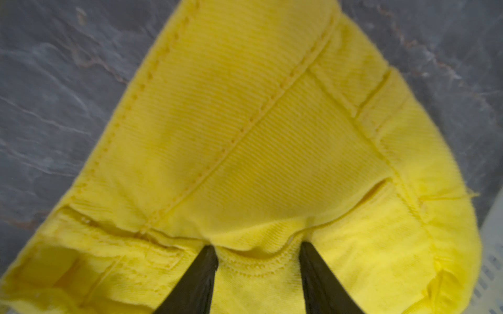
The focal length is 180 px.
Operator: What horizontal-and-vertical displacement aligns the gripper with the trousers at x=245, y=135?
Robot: Left: 0.1 inches / up: 2.5 inches.
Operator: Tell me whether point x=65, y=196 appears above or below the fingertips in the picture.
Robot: Above.
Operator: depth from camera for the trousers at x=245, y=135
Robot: 2.8 inches.
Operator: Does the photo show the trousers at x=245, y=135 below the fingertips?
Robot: No.
